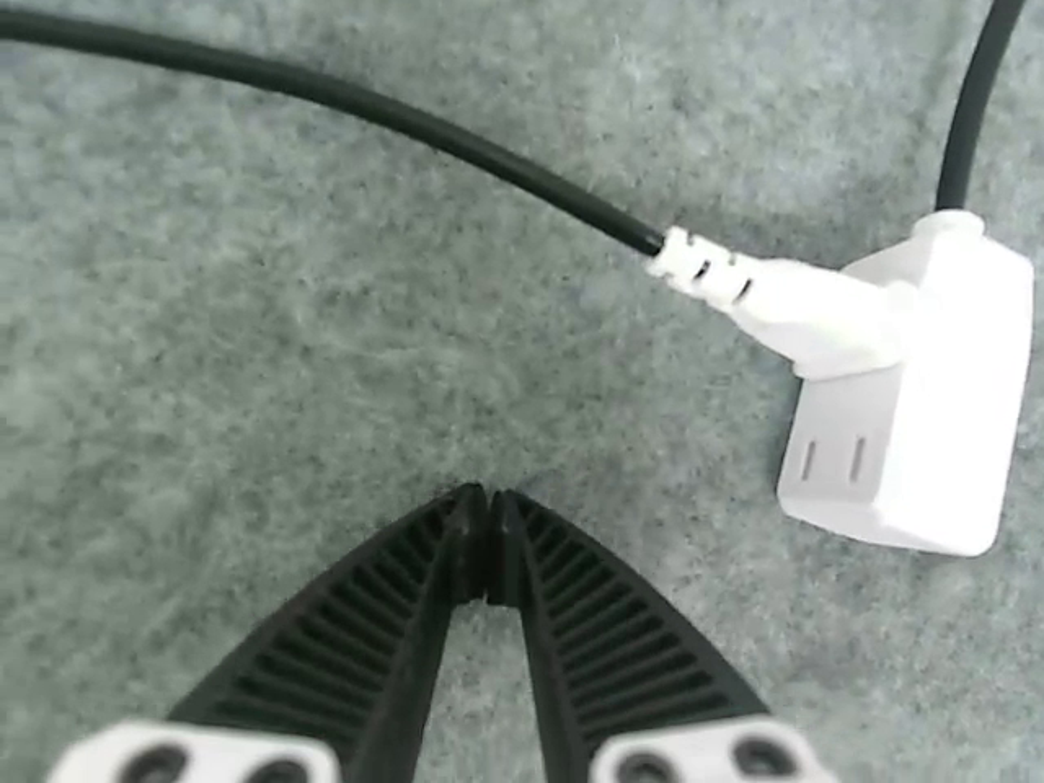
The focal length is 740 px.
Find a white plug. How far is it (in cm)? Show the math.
Position in the image: (783, 302)
Edge pixels: (665, 282), (904, 347)
Apparent size = sqrt((904 - 665)^2 + (347 - 282)^2) = 248 px
Physical size ≈ 3.7 cm
Depth = focal length * physical size / apparent size = 740 * 3.7 / 248 = 11.0 cm
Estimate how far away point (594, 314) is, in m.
0.13
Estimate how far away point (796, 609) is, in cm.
13.4
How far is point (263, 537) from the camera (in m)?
0.12
